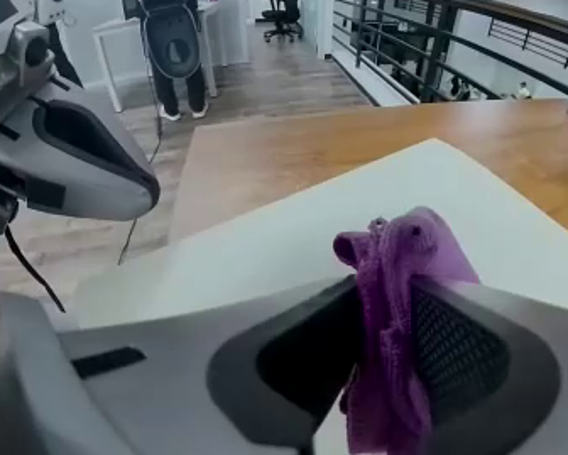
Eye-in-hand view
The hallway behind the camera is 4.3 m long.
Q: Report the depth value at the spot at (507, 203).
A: 0.152 m
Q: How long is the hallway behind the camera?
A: The hallway behind the camera is 4.3 m long.
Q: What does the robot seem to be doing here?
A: It seems to be holding a purple cloth over a table, perhaps to fold it or wipe with it.
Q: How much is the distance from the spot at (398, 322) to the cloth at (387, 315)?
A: 0.005 m
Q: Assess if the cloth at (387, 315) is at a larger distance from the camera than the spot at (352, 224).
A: No
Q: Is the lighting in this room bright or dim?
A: Fairly bright
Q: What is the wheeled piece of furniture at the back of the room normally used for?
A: It is an office chair, normally used for sitting at a desk.
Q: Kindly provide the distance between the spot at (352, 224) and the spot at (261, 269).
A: 0.067 m
